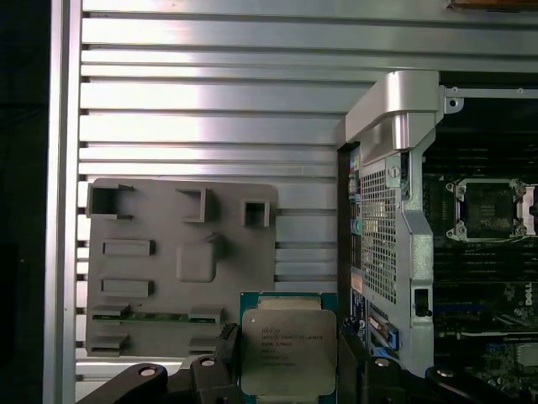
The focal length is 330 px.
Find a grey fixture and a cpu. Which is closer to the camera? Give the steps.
Grey fixture: at (181, 252), depth ~ 25.6 cm
Cpu: at (288, 350), depth ~ 14.9 cm
Comparison: 14.9 < 25.6
Answer: cpu
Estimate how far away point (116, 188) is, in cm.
35.9
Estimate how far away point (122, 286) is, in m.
0.380
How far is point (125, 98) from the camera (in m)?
0.402
